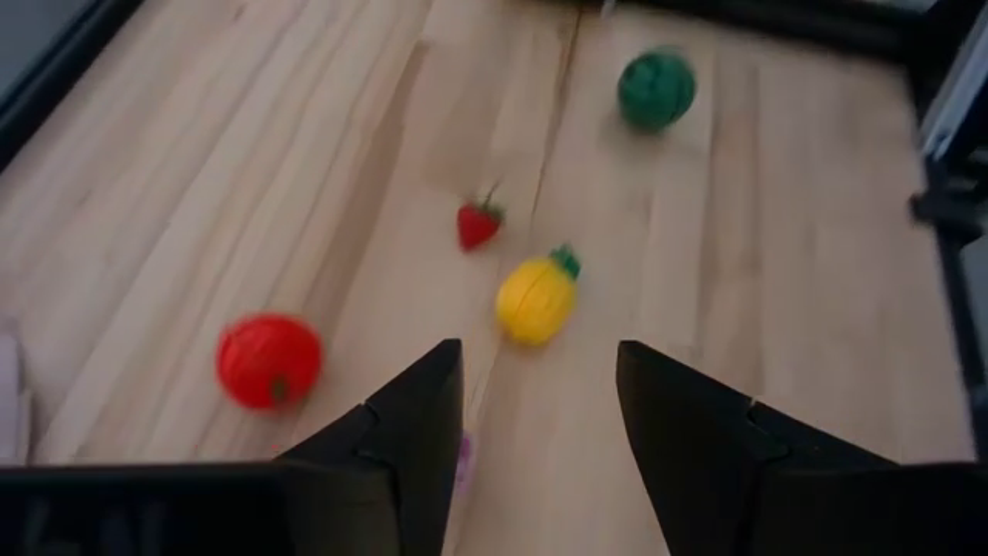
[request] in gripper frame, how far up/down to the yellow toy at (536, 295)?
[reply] 59 mm down
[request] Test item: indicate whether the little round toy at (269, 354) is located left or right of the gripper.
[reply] left
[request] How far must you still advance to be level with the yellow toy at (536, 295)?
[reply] approx. 197 mm
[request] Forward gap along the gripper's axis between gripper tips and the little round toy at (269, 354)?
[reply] approx. 151 mm
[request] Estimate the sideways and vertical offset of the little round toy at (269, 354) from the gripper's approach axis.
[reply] 138 mm to the left, then 77 mm down
